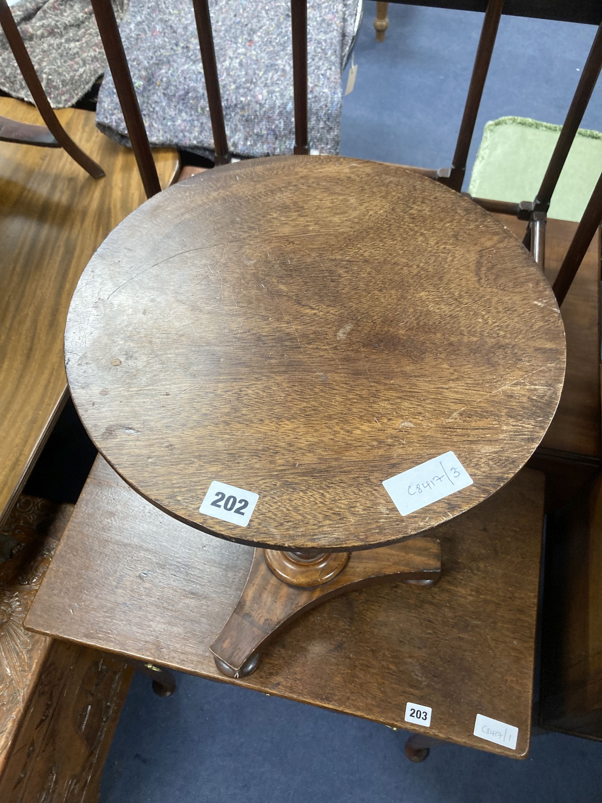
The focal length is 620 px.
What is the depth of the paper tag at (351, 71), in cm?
207.8
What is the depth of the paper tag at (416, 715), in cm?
90.1
